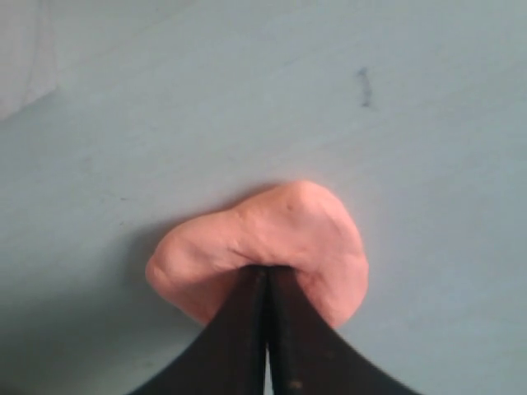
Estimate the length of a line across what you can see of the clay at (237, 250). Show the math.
Physical size ≈ 6.1 cm
Edges: (155, 249), (363, 254)
Size in the image = √((363 − 155)² + (254 − 249)²) = 208 px
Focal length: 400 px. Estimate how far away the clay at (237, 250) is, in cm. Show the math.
Distance = focal length × physical size ÷ size in the image = 400 × 6.1 ÷ 208 = 11.7 cm
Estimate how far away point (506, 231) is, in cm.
12.7
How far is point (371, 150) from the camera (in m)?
0.114
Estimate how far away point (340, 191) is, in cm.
11.9
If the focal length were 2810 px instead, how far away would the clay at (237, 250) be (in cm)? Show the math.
Distance = focal length × physical size ÷ size in the image = 2810 × 6.1 ÷ 208 = 82.4 cm
